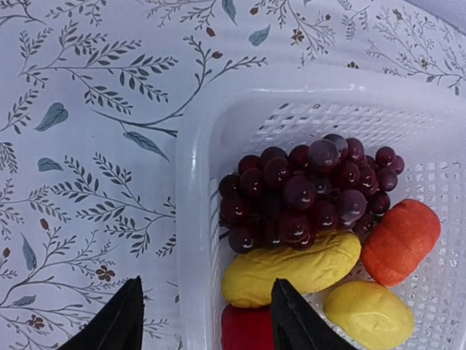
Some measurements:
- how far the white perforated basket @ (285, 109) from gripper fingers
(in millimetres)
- 95 millimetres.
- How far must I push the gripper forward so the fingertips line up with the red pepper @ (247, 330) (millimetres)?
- 23 millimetres.
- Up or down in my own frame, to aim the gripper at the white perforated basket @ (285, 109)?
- Move the gripper up.
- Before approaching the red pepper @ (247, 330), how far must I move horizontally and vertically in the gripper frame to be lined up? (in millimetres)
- It's 25 millimetres right and 77 millimetres down.
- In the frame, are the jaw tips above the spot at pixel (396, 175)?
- No.
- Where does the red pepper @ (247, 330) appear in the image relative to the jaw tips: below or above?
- In the image, the red pepper @ (247, 330) is below the jaw tips.
